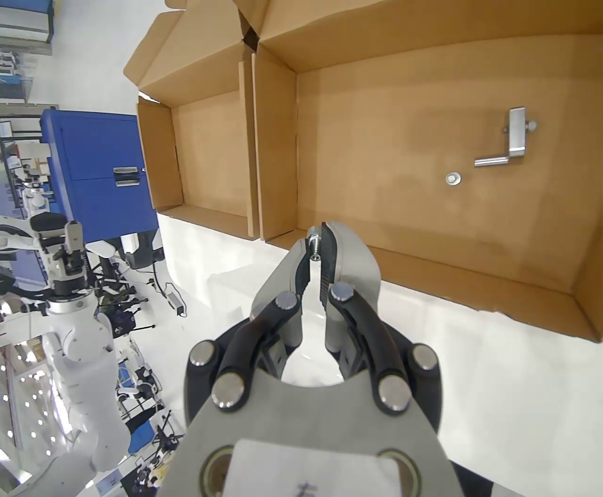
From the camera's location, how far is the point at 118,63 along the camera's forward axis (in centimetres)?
206.5

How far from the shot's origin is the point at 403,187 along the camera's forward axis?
239mm

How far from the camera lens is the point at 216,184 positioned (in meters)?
0.421

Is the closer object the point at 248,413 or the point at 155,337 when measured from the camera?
the point at 248,413

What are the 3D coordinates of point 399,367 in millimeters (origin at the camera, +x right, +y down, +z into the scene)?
(26, 38, 64)

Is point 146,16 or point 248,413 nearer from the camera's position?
point 248,413

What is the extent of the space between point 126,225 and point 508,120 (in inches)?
55.75

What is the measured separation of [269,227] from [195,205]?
27.6cm

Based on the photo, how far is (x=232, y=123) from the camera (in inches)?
14.44

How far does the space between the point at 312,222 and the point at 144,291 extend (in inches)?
116.30

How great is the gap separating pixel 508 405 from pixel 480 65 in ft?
1.120

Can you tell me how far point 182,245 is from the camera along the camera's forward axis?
0.561 m

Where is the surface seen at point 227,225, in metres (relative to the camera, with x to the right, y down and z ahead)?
(-0.131, -0.016, 0.365)

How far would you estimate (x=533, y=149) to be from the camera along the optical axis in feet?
0.576

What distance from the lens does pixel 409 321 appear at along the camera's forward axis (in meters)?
0.275

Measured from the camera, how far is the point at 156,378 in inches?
109.12

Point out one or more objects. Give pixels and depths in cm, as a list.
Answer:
- metal bracket [517,135]: 16.4 cm
- small threaded screw [315,244]: 12.7 cm

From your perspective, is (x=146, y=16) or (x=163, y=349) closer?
(x=146, y=16)
